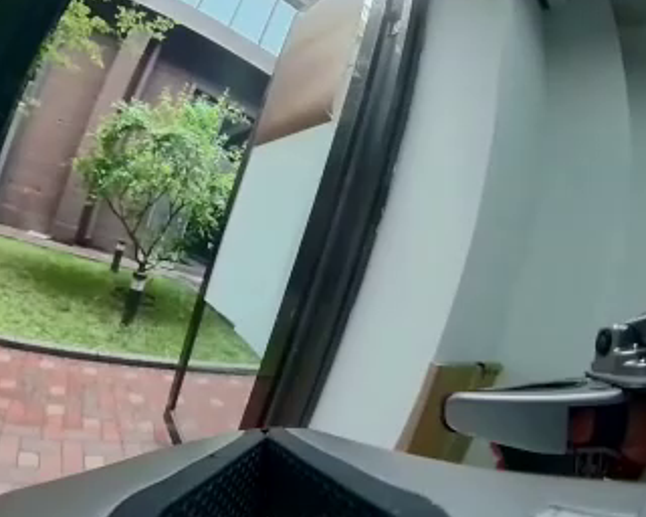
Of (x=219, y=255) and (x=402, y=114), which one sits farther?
(x=219, y=255)

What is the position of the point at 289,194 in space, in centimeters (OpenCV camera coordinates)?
(-11.2, -22.4, 105.6)

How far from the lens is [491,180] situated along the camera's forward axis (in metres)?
0.681

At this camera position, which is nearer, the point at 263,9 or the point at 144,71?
the point at 144,71

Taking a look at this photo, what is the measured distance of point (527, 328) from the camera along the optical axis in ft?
2.315

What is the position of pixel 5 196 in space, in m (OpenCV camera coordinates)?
(-6.085, -1.295, 3.891)

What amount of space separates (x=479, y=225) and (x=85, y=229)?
22.122 ft

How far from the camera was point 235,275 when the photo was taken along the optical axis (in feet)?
3.940

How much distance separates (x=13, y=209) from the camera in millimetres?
4024

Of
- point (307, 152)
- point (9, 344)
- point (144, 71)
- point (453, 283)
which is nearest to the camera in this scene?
point (453, 283)

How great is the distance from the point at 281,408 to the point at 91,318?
7.855 feet

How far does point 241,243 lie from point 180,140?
2.361m

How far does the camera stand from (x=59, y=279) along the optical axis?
8.863ft

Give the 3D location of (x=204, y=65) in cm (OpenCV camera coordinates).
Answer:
(-250.1, -445.9, 591.0)

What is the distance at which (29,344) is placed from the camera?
1.351 metres

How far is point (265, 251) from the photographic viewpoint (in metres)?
1.078

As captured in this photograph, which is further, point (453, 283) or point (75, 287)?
point (75, 287)

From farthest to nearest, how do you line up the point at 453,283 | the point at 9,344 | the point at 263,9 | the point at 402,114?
the point at 263,9 > the point at 9,344 > the point at 402,114 > the point at 453,283

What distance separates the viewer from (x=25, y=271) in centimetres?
241.4

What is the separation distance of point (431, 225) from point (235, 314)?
763 mm

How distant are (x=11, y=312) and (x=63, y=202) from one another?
439.2 cm

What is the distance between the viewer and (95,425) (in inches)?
44.55

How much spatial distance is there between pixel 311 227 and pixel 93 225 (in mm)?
6285
